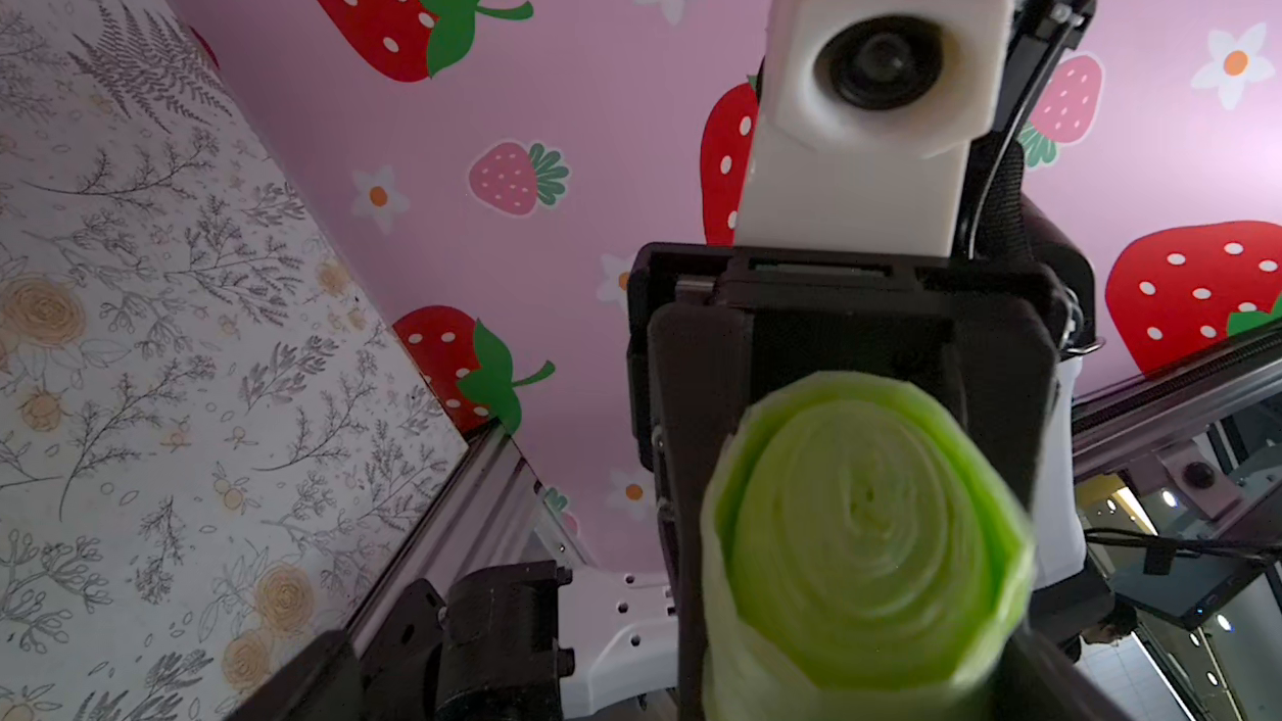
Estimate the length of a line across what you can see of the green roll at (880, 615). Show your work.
True size ~ 3.8 cm
Opposite edges: (706, 612), (1019, 619)
Apparent size = sqrt((1019 - 706)**2 + (619 - 612)**2) = 313 px
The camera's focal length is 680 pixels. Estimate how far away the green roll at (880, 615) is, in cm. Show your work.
Distance = focal length * true size / apparent size = 680 * 3.8 / 313 = 8.3 cm
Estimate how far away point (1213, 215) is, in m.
0.587
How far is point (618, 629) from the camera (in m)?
0.390
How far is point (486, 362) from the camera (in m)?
0.678
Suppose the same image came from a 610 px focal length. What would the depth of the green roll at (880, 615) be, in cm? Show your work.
Distance = focal length * true size / apparent size = 610 * 3.8 / 313 = 7.4 cm
